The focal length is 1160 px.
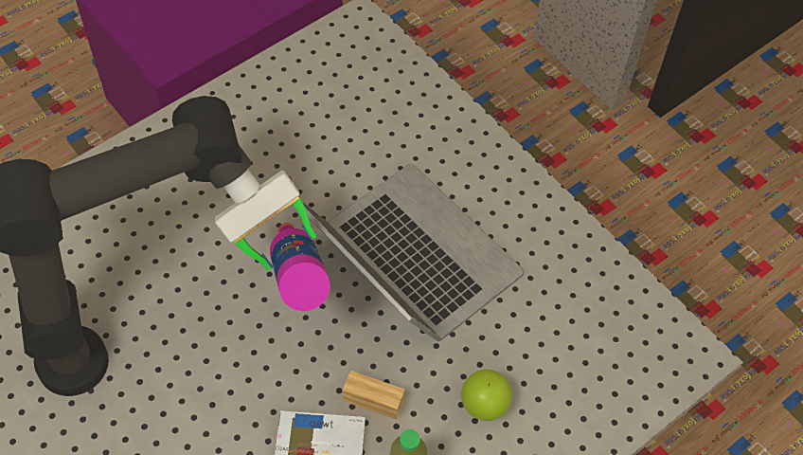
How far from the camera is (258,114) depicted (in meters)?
2.249

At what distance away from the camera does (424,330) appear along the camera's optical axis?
1.903 m

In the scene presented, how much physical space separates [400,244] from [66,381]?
24.45 inches

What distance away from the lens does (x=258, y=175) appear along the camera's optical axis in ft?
7.131

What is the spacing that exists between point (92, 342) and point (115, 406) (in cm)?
11.5

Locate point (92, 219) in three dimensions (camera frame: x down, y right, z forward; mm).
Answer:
(-15, -566, 2114)

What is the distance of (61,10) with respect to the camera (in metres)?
3.481

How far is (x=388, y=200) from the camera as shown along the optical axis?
2137 millimetres

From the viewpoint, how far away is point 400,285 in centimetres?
204.4

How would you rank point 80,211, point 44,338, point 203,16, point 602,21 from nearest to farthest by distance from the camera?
point 80,211 → point 44,338 → point 203,16 → point 602,21

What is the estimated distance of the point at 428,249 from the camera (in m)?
2.084

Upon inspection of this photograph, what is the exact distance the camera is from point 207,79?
113.68 inches

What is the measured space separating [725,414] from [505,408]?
1.171 meters

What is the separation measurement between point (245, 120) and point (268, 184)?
0.469 m

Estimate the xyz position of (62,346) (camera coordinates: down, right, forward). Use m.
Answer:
(0.185, -0.529, 1.800)

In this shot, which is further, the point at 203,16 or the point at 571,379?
the point at 203,16

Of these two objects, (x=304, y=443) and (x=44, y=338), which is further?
(x=304, y=443)
